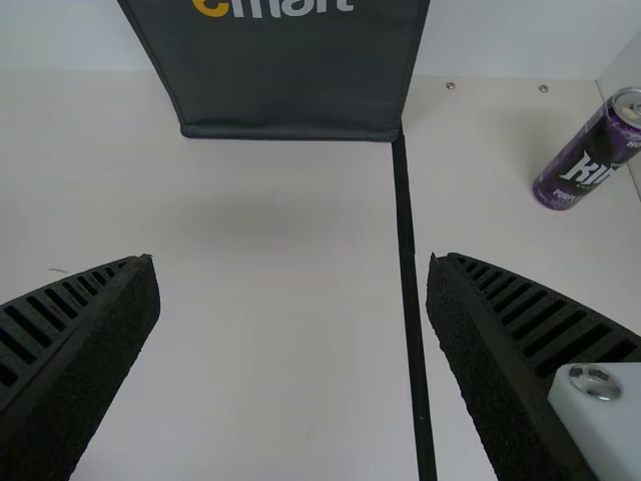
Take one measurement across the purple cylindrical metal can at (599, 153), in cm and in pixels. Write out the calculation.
True size ≈ 5.5 cm
Edge pixels: (577, 133), (616, 169)
Size in pixels = √((616 − 577)² + (169 − 133)²) = 53 px
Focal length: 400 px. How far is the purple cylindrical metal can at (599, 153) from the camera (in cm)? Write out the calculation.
Distance = focal length × true size ÷ size in pixels = 400 × 5.5 ÷ 53 = 41.5 cm
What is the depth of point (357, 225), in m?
0.486
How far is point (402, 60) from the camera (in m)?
0.430
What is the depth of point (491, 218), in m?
0.494
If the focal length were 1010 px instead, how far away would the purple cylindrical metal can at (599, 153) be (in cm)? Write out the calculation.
Distance = focal length × true size ÷ size in pixels = 1010 × 5.5 ÷ 53 = 104.8 cm
